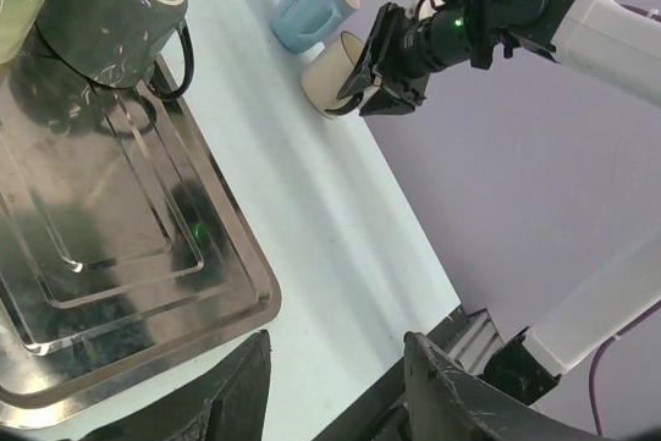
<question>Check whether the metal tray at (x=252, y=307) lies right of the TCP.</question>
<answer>No</answer>
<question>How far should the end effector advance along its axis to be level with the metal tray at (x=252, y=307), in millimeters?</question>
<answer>175 mm.</answer>
